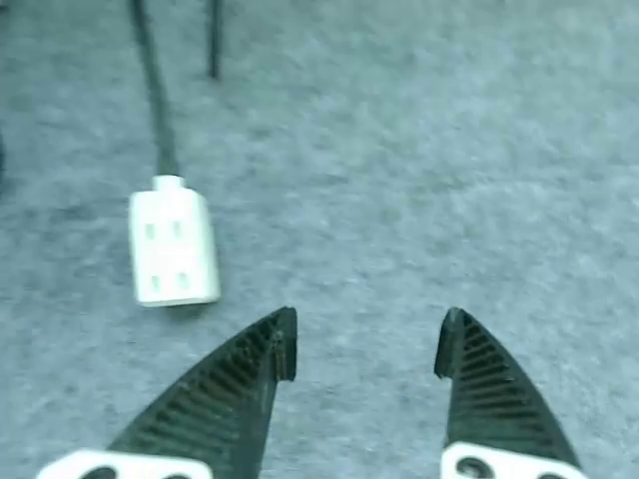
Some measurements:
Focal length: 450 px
- distance camera point column 371, row 131
In cm, please. Digits only.
= 20.6
- I need to know: is point column 494, row 456 over 3 centimeters from the camera? Write 1 for yes and 0 for no.
= 1
- What is the distance between the camera and point column 85, row 223 (cm)? Digits only.
= 21.1
- How far back from the lens is point column 454, row 63 (cm)? Digits only.
= 20.4
- Give me the direct distance from point column 85, row 223 to point column 247, row 56. In cm, please. Digits only.
= 10.8
- Say the depth of point column 302, row 441. In cm, please. Digits only.
= 20.7
- Please report the distance between the lens and point column 247, row 56. In cm, please. Digits only.
= 20.7
- Looking at this photo, what's the depth of point column 359, row 16 (cm)? Digits only.
= 20.5
